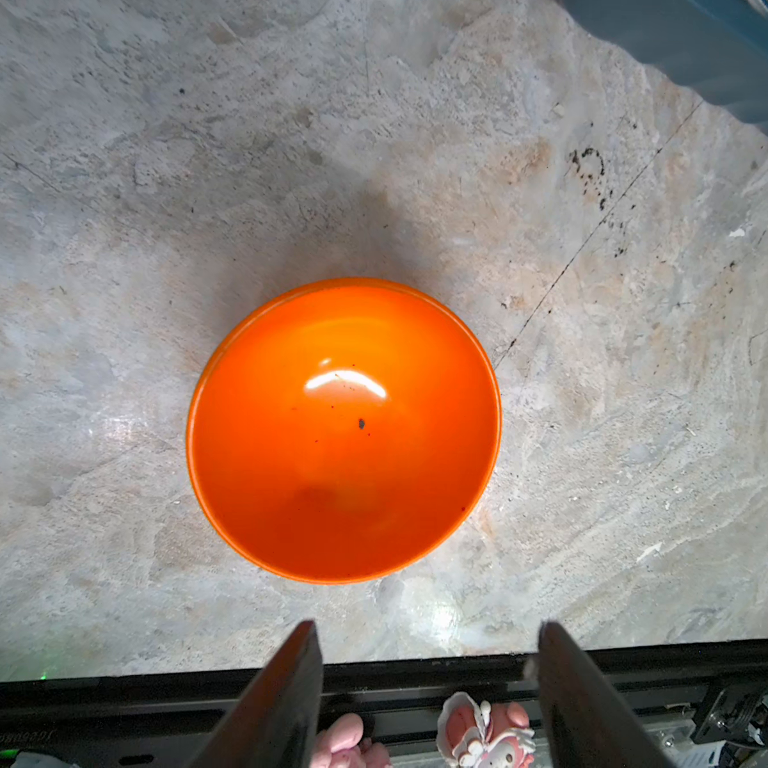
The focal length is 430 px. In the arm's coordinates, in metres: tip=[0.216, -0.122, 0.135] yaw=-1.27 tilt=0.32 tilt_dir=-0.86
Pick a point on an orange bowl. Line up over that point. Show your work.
Orange bowl: at (345, 430)
Spot straight below the gripper: (346, 422)
Offset right in the picture ~ -0.001 m
Offset up in the picture ~ -0.004 m
Picture right, in the arm's axes = (cos(yaw), sin(yaw)) = (cos(-1.27), sin(-1.27)) = (0.296, -0.955)
Picture up, in the arm's axes = (-sin(yaw), cos(yaw)) = (0.955, 0.296)
Move = offset right * picture right + offset up * picture up = -0.001 * (0.296, -0.955) + (-0.004) * (0.955, 0.296) = (-0.004, 0.000) m
Goal = tip + move = (0.216, -0.122) + (-0.004, 0.000) = (0.212, -0.122) m
Distance to move = sqrt((-0.004)**2 + 0.000**2) = 0.004 m
Lined up before moving (within 0.02 m)? 0.004 < 0.02, so yes
